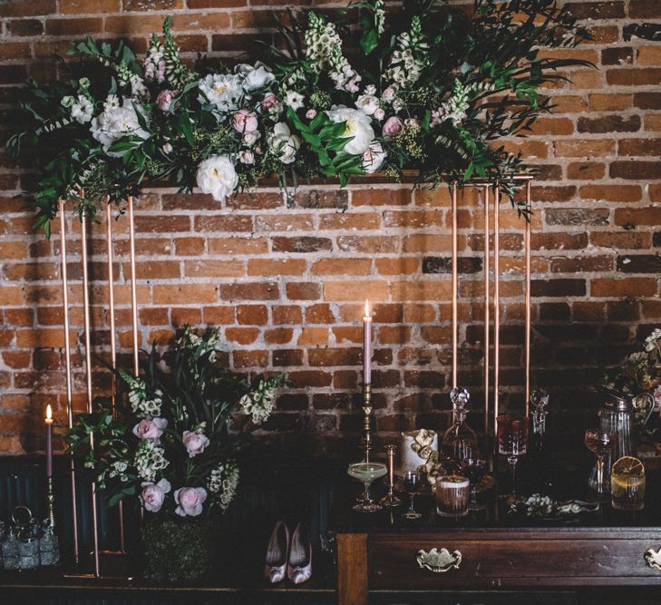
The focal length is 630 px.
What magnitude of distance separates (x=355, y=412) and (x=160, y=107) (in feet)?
3.61

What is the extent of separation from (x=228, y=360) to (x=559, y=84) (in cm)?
136

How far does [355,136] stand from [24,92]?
3.65 ft

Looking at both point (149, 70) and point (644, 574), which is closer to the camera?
point (644, 574)

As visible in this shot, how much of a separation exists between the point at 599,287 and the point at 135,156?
1459 millimetres

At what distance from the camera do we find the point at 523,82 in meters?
1.78

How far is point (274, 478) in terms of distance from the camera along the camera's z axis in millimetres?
1990

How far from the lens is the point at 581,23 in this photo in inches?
75.7

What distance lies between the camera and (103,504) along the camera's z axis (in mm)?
2016

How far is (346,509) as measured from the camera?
1.63 meters

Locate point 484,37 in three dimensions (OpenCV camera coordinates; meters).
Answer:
(0.45, -0.77, 1.82)

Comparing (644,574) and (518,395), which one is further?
(518,395)

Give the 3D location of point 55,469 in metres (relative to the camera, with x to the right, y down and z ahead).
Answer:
(-0.90, 0.54, 2.04)

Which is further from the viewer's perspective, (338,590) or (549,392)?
(549,392)

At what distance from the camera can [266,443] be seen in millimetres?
2049

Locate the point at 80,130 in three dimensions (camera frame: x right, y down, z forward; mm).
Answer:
(-740, -509, 1854)

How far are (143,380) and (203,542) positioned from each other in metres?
0.50

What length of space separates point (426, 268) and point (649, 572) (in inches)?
39.9

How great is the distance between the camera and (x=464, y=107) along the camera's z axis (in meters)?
1.77

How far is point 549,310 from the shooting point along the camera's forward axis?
78.4 inches

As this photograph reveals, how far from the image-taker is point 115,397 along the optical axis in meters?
1.97
